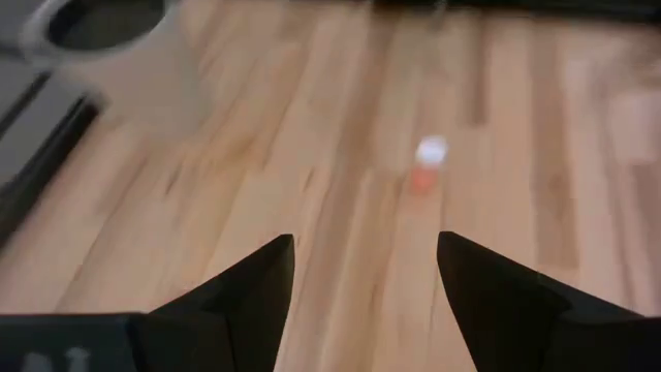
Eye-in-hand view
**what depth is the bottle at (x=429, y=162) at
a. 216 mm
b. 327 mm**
b

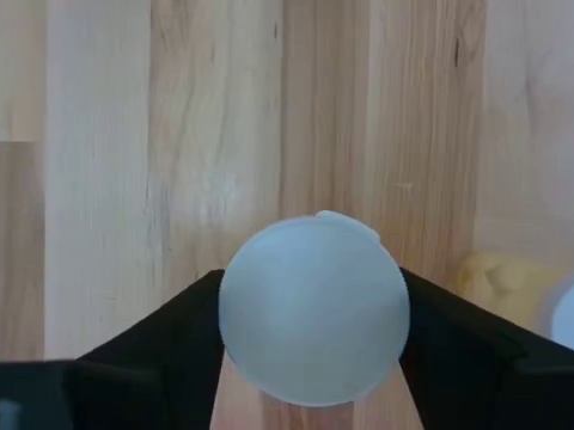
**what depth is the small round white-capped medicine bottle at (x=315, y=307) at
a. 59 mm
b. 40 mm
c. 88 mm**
c

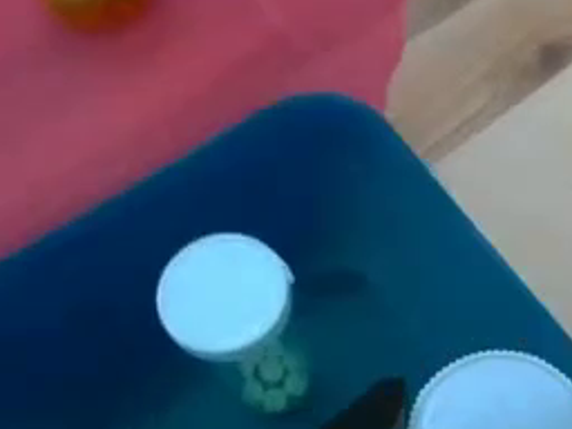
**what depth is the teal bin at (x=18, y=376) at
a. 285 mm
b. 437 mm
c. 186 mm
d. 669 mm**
c

